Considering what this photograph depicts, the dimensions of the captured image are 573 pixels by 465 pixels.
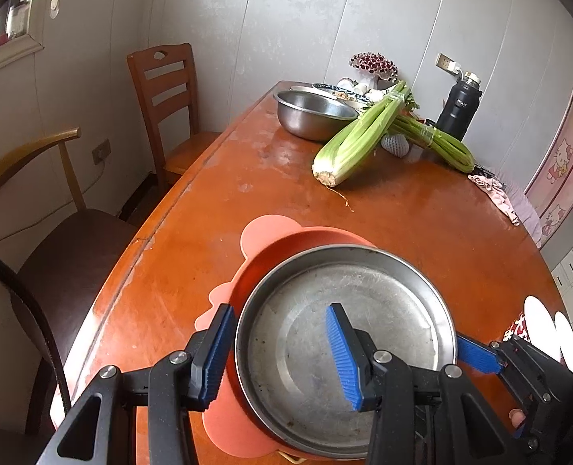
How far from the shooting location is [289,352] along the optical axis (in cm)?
12.8

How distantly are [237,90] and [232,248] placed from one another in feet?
3.420

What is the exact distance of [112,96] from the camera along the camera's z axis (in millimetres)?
732

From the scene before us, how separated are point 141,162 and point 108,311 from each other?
4.151 ft

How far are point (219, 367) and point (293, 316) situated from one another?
65 mm

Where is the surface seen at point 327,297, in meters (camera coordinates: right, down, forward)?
(0.025, 0.040, 0.146)

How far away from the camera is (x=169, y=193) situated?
260 mm

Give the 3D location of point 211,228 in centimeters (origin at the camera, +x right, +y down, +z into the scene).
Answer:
(-7.3, -0.4, 23.5)

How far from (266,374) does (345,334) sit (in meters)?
0.054

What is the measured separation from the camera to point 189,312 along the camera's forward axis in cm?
16.9

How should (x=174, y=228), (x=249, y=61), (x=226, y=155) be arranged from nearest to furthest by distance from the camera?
(x=174, y=228)
(x=226, y=155)
(x=249, y=61)

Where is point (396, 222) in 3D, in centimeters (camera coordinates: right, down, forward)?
(14.5, -1.4, 30.5)

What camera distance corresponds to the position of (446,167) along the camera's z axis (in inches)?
21.61

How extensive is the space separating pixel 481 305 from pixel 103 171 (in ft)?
4.151

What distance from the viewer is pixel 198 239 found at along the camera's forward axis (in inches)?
8.72

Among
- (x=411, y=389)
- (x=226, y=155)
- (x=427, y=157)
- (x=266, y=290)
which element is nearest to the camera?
(x=411, y=389)

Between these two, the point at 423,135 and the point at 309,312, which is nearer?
the point at 309,312

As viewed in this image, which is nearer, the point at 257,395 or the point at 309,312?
the point at 257,395

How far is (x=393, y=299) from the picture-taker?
149mm

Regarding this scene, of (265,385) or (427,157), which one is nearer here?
(265,385)

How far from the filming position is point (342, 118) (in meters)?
0.377

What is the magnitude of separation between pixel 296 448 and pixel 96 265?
0.621m

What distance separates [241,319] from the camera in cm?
12.3
